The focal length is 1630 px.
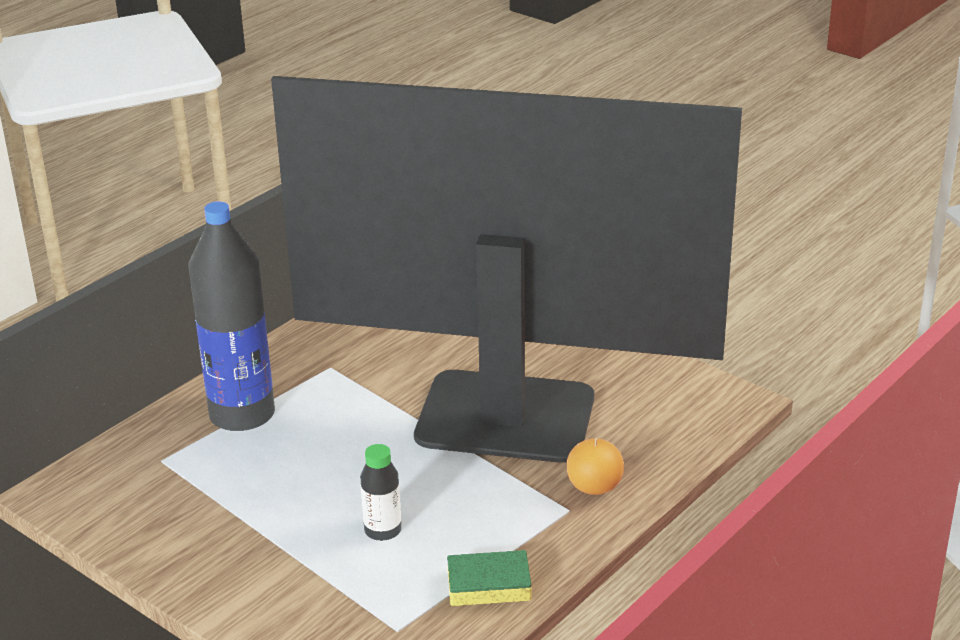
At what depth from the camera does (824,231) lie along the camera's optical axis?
12.284 feet

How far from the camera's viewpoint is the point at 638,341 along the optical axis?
80.30 inches

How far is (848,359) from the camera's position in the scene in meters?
3.31

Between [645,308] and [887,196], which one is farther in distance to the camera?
[887,196]

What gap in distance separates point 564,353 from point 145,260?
603mm

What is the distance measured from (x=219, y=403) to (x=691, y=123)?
2.351 ft

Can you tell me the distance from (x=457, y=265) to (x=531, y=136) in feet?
0.69

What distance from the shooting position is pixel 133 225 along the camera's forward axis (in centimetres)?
383.1

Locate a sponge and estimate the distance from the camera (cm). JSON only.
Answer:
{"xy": [489, 577], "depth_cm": 185.3}

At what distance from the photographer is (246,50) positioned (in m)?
4.67

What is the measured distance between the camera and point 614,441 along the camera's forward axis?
2107 mm

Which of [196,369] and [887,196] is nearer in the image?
[196,369]

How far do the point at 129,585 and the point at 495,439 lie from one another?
497mm

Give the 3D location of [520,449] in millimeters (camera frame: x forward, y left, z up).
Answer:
(2076, -52, -165)

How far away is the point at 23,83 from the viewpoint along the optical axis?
341.3 centimetres

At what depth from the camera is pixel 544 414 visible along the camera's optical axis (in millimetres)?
2138

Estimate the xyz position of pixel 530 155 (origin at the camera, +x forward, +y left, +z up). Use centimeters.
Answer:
(192.7, -6.0, 19.4)

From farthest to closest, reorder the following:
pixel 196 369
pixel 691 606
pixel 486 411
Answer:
pixel 196 369, pixel 486 411, pixel 691 606
